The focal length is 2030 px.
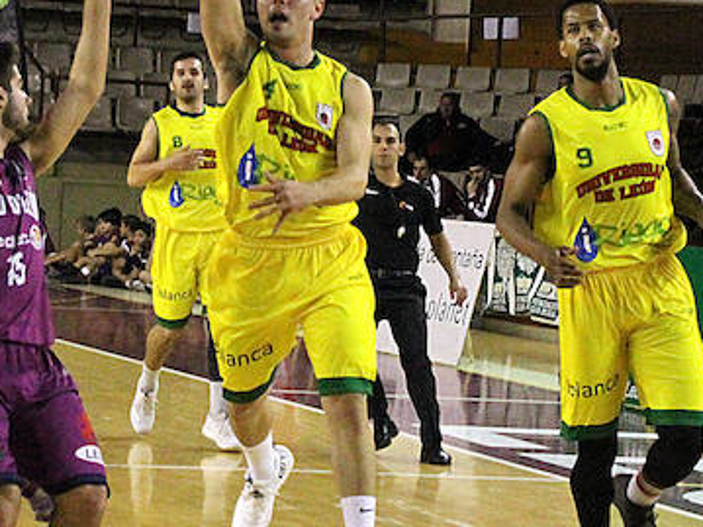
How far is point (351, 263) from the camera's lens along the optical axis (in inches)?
267

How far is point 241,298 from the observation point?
6776 mm

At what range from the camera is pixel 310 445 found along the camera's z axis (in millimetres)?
11219

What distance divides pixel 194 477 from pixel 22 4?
16457 millimetres

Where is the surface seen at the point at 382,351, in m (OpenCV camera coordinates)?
(0.26, 0.72, 16.74)

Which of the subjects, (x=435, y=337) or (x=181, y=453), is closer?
(x=181, y=453)

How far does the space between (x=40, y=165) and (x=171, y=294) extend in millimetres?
5034

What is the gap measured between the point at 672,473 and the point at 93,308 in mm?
13072

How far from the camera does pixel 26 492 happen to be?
246 inches

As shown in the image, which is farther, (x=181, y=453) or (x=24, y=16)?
(x=24, y=16)

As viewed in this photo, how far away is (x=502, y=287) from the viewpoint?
18.7 m

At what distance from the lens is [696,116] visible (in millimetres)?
22051

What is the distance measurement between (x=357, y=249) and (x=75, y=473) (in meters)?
1.67

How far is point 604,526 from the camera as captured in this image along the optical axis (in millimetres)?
6849

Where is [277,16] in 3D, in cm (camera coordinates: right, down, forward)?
(-24, -79, 645)

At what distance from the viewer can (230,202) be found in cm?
673

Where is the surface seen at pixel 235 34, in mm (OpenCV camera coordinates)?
(-370, -733, 6461)

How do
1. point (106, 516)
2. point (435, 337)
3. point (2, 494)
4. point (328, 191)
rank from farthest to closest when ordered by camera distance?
1. point (435, 337)
2. point (106, 516)
3. point (328, 191)
4. point (2, 494)

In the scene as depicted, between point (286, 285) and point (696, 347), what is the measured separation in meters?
1.38

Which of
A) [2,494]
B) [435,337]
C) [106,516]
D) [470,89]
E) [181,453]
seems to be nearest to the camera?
[2,494]

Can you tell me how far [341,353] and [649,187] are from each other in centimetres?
122

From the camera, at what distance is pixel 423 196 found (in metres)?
11.1

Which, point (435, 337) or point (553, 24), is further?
point (553, 24)
